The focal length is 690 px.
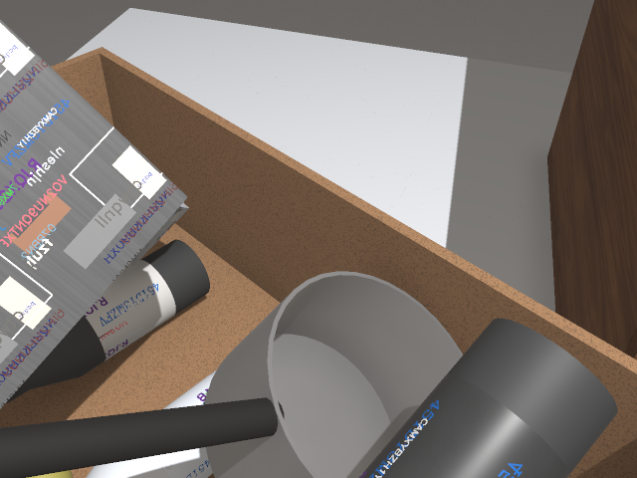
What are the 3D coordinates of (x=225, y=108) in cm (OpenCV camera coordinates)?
(-12.6, -17.7, 92.8)

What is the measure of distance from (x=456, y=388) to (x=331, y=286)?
0.504ft

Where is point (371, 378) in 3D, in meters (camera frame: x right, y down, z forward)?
(0.043, 0.112, 0.557)

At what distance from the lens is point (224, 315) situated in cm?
64.8

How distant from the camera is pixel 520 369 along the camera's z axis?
1.116 feet

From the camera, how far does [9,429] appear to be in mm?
281

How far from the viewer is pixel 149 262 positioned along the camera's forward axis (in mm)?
612

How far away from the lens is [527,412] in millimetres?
331

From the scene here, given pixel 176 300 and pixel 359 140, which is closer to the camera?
pixel 176 300

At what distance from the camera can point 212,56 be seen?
3.404 ft

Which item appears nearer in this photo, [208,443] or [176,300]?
[208,443]

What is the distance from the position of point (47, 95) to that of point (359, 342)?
11.64 inches

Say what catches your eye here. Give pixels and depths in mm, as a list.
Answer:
- bottle (125, 313): 580 mm

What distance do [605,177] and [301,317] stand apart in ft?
0.882

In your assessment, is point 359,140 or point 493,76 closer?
point 359,140

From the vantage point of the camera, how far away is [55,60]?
8.247 feet

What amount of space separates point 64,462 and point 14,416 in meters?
0.305

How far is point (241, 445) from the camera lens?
1.375ft
